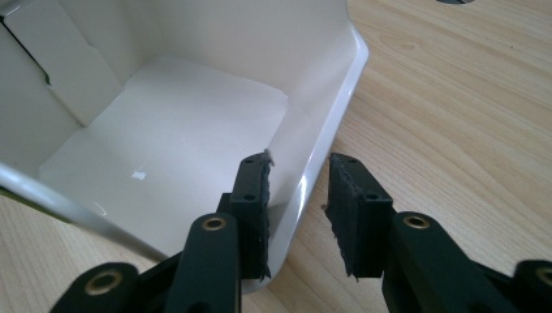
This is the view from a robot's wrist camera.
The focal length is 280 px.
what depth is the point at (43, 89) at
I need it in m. 0.162 m.
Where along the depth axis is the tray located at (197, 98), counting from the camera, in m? 0.200 m.
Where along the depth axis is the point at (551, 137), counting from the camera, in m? 0.175 m.
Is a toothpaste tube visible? No.
